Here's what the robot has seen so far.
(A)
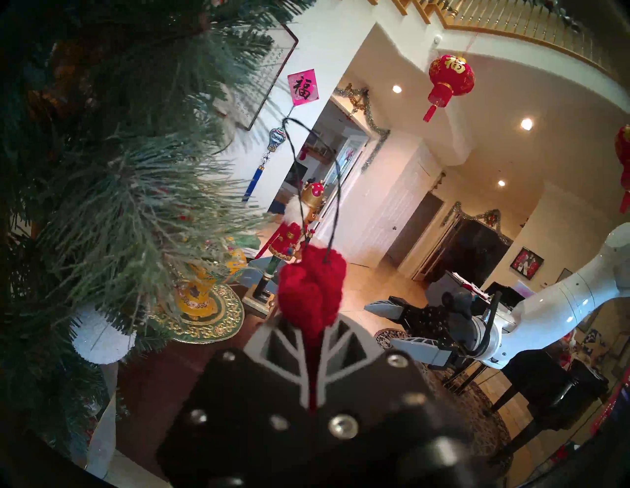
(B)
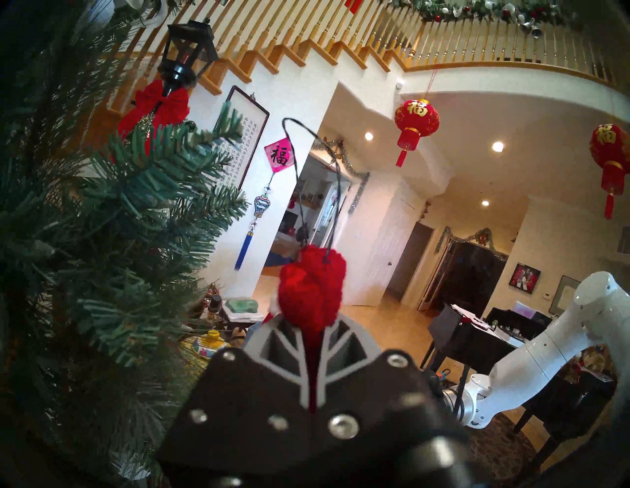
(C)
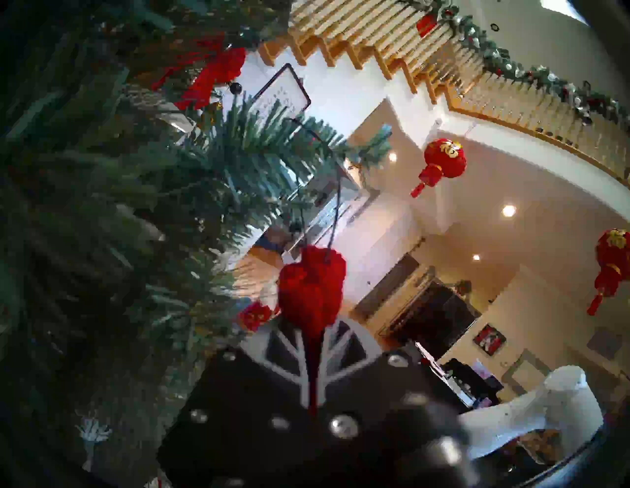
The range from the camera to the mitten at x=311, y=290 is 0.10 metres.
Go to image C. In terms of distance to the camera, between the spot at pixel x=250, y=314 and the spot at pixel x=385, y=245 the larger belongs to the spot at pixel x=385, y=245.
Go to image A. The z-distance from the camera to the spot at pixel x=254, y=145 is 1.69 metres.
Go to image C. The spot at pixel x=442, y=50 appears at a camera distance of 1.92 metres.
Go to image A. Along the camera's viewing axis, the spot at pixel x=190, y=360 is 0.41 metres out.
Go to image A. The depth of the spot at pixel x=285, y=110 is 1.66 metres.
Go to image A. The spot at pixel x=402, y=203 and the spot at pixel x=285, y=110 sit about 2.95 metres from each other.
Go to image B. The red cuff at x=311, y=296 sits 0.10 metres from the camera.
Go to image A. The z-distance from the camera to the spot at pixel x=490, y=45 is 1.55 metres.
